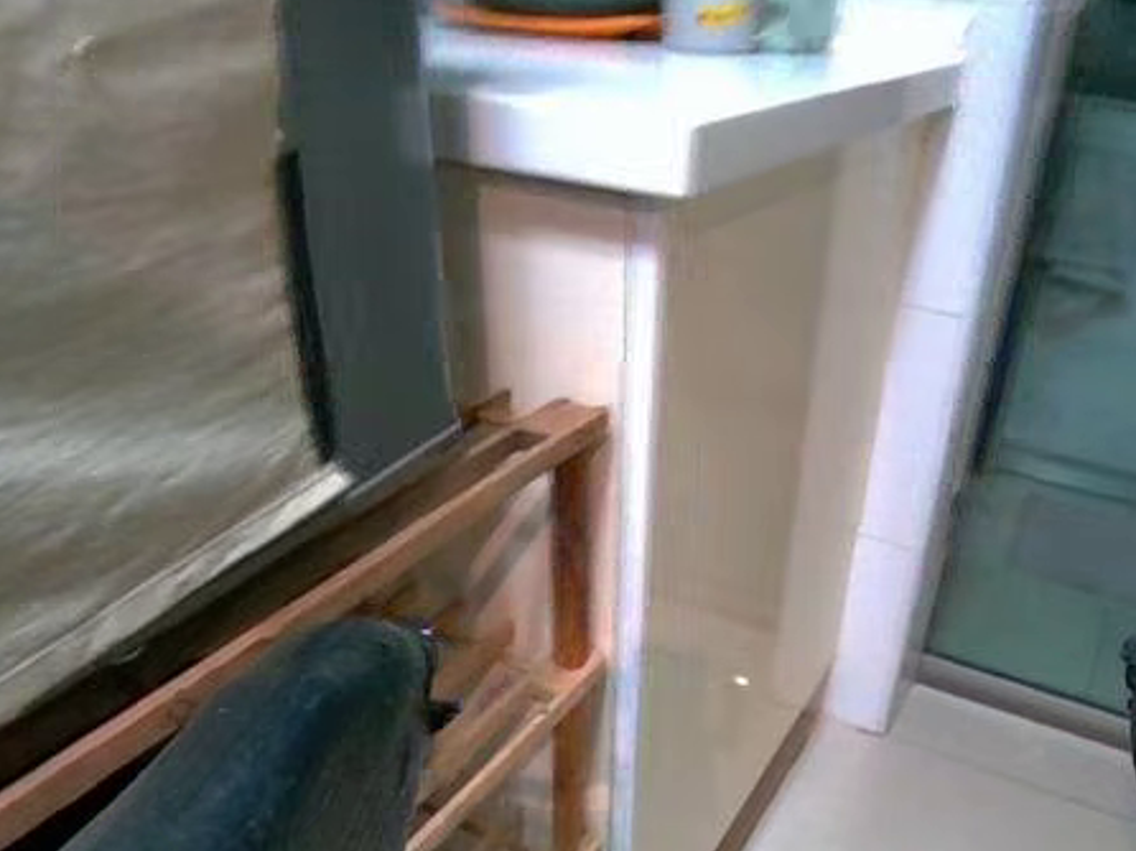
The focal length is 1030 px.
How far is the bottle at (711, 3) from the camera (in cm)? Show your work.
Real span ≈ 7.6 cm
Edge pixels: (666, 3), (760, 3)
Span in pixels = 760 − 666 = 94 px
Distance from the camera = focal length × real span ÷ span in pixels = 1030 × 7.6 ÷ 94 = 83.3 cm
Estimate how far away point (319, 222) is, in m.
0.379
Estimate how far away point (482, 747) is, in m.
0.644
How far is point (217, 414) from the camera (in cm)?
35.5
